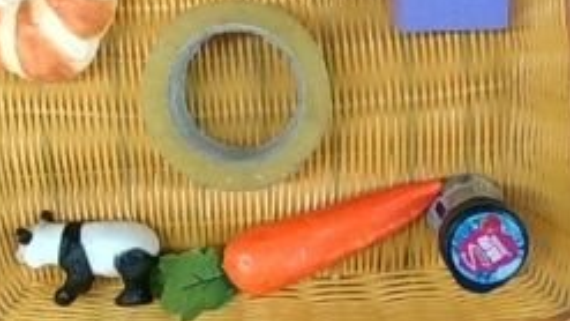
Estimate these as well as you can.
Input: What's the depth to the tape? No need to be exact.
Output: 52 cm
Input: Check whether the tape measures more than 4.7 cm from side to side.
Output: yes
